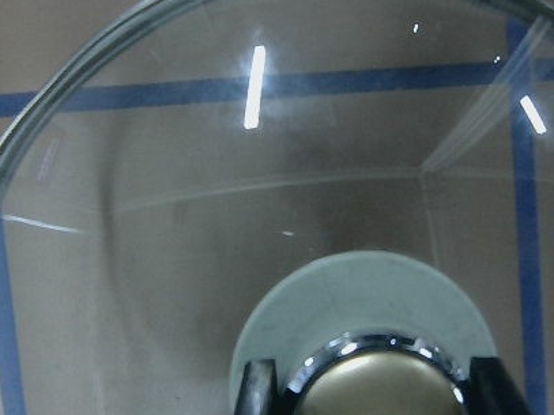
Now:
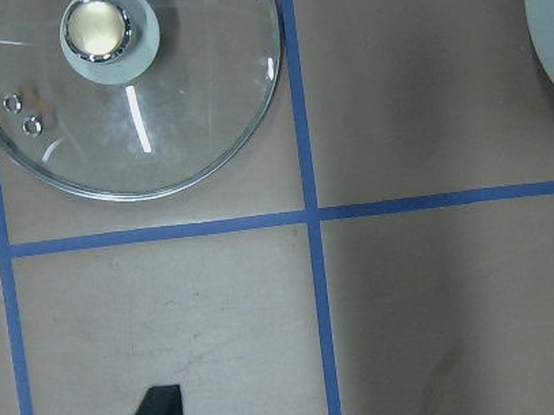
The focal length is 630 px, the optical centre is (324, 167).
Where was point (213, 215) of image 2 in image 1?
out of view
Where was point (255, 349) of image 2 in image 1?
out of view
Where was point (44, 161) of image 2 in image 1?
out of view
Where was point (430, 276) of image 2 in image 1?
out of view
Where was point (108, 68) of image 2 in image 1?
hidden
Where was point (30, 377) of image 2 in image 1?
out of view
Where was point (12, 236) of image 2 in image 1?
out of view
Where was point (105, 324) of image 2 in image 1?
out of view
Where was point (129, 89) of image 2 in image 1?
hidden
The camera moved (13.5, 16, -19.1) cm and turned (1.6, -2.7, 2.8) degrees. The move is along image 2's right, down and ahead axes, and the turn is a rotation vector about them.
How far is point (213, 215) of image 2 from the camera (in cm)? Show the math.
Same point in image 1: out of view, so can't triangulate
Depth: about 48.4 cm
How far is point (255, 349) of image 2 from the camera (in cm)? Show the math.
Same point in image 1: out of view, so can't triangulate
Depth: about 49.0 cm
